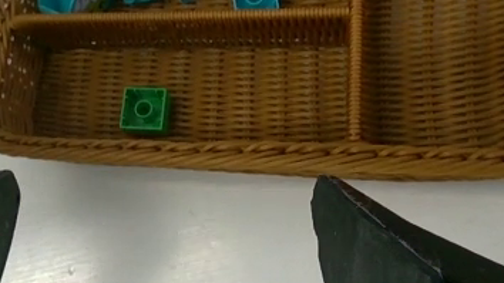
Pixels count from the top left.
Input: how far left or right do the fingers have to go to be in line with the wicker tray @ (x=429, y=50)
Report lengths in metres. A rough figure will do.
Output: 0.17 metres to the right
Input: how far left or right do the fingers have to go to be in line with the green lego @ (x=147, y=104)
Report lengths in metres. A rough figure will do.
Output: 0.02 metres to the left
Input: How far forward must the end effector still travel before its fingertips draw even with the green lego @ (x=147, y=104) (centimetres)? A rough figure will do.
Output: About 19 centimetres
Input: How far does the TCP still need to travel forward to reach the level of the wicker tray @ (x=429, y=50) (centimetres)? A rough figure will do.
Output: About 20 centimetres
